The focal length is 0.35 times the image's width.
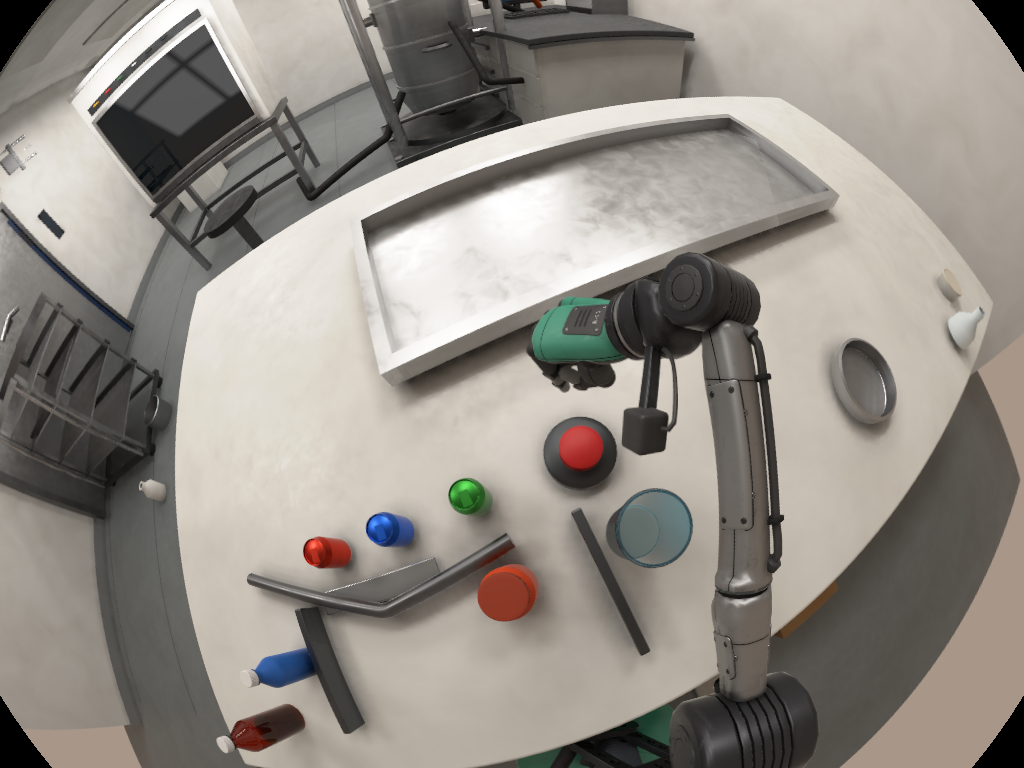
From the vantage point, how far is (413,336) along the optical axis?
0.682 metres

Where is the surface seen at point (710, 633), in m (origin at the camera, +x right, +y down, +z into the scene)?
(0.307, 0.386, 0.406)

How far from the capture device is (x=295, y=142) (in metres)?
3.548

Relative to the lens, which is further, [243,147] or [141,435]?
[243,147]

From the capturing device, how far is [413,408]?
64.3 centimetres

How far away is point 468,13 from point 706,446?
3851mm

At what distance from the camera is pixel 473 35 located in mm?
1996

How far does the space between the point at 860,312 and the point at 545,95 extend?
8.045 feet

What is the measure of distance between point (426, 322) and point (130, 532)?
3069 millimetres

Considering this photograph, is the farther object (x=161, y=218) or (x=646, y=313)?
(x=161, y=218)

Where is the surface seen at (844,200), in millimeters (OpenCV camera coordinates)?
(1156, -638, 755)

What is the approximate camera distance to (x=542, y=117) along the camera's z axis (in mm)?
2161

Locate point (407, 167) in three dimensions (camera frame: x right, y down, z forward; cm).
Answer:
(-35.4, -73.3, 103.7)

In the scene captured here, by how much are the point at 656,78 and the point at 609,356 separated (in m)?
3.239

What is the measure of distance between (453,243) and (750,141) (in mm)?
1102

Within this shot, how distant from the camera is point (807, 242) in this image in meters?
0.690

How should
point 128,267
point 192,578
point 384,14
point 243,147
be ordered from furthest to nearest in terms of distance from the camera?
point 243,147, point 128,267, point 384,14, point 192,578

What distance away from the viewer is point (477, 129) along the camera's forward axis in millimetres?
2446

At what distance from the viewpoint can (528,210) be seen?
79.8cm

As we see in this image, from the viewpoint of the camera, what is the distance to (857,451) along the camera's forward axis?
0.467m

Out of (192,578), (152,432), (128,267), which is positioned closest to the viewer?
(192,578)

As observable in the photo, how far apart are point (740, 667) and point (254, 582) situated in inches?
29.55

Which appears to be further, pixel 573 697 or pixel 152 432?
pixel 152 432
